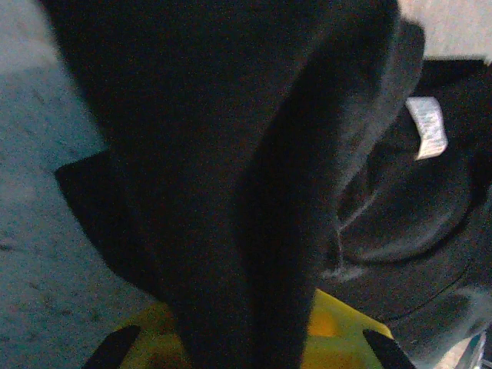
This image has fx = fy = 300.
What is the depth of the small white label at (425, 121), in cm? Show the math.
Real size ~ 2.8 cm
Edges: (422, 98), (432, 157)
Size in the image = sqrt((432 - 422)**2 + (157 - 98)**2) = 60 px
Distance = focal length * real size / size in the image = 300 * 2.8 / 60 = 14.0 cm
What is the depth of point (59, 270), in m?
0.07
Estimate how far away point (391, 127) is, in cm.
12.3
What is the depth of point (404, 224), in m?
0.12
